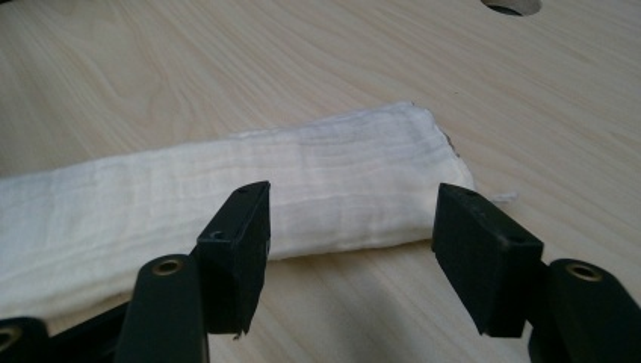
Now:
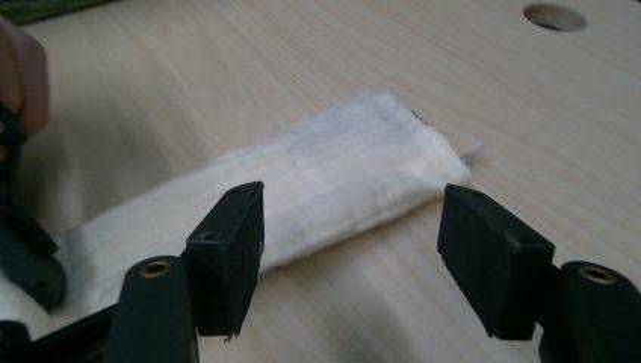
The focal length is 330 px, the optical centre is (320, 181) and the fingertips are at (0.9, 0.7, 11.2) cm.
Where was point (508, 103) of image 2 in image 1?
[462, 98]
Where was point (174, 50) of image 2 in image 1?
[101, 52]
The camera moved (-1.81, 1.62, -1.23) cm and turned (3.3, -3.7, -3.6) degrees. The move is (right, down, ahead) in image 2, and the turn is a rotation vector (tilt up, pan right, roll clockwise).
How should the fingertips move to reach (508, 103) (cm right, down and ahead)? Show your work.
Same point in image 1: (462, 98)
Lens distortion: small
Corrected for the turn = (462, 98) rotated by (-3.3, 3.7, 3.6) degrees = (491, 126)
Parallax in y = 126 - 103 = 23 px
Pixels from centre = 126 - 181 = -55 px
Depth = (focal length * move down - pixels from centre * move ahead) / parallax = (330 * 1.62 - (-55) * (-1.23)) / 23 = (534.6 - 67.65) / 23 = 466.95 / 23 = 20.3 cm
Right of the camera = (x - centre x) * depth / focal length = (508 - 320) * 20.3 / 330 = 11.6 cm
Down from the camera = (y - centre y) * depth / focal length = (103 - 181) * 20.3 / 330 = -4.8 cm
Offset = (right, down, depth) - fingertips = (11.6, -4.8, 20.3) - (0.9, 0.7, 11.2) = (10.7, -5.5, 9.1) cm
Between the fingers? no
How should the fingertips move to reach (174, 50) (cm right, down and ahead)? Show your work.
Same point in image 1: (101, 52)
Lens distortion: small
Corrected for the turn = (101, 52) rotated by (-3.3, 3.7, 3.6) degrees = (142, 66)
Parallax in x = 142 - 174 = -32 px
Pixels from centre = 142 - 320 = -178 px
Depth = (focal length * move right - pixels from centre * move ahead) / parallax = (330 * (-1.81) - (-178) * (-1.23)) / (-32) = (-597.3 - 218.94) / (-32) = -816.24 / (-32) = 25.5 cm
Right of the camera = (x - centre x) * depth / focal length = (174 - 320) * 25.5 / 330 = -11.3 cm
Down from the camera = (y - centre y) * depth / focal length = (50 - 181) * 25.5 / 330 = -10.1 cm
Offset = (right, down, depth) - fingertips = (-11.3, -10.1, 25.5) - (0.9, 0.7, 11.2) = (-12.2, -10.8, 14.3) cm
Between the fingers? no
